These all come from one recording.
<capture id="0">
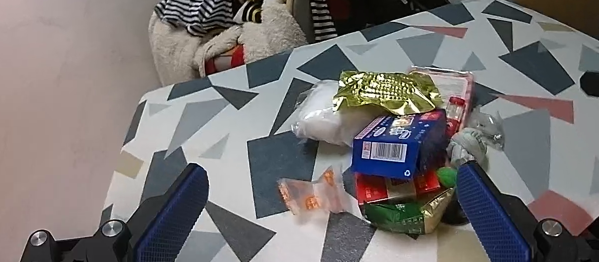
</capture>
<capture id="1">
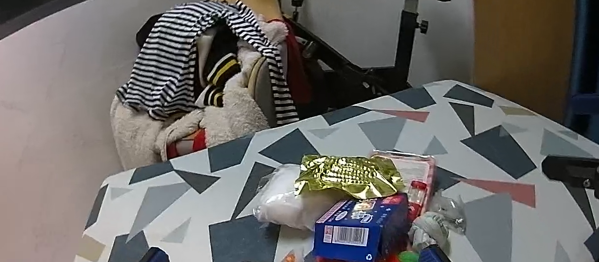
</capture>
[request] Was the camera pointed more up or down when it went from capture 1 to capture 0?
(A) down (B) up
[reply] A
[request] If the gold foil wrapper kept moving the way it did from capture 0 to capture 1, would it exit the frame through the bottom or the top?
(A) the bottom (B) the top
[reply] A
